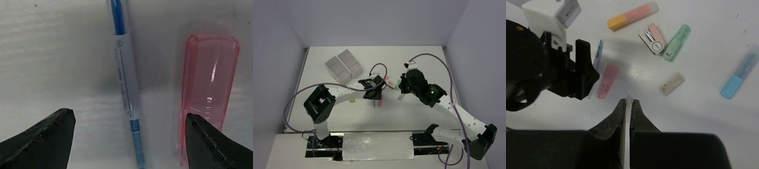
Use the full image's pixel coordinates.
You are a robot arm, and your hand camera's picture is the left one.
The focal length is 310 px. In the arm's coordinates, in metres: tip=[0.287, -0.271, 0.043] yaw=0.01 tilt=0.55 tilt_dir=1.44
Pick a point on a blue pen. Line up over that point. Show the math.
Blue pen: at (125, 56)
Spot straight below the gripper: (125, 98)
Offset right in the image ≈ 0.000 m
Offset up in the image ≈ 0.024 m
Image right, in the arm's axes = (cos(yaw), sin(yaw)) = (cos(0.01), sin(0.01)) = (1.000, 0.010)
Image up, in the arm's axes = (-sin(yaw), cos(yaw)) = (-0.010, 1.000)
Move = offset right × image right + offset up × image up = 0.000 × (1.000, 0.010) + 0.024 × (-0.010, 1.000) = (0.000, 0.024) m
New position = tip + move = (0.287, -0.271) + (0.000, 0.024) = (0.287, -0.247) m
Distance to move = √(0.000² + 0.024²) = 0.024 m
Lined up already (within 0.02 m)? 0.024 ≥ 0.02, so no
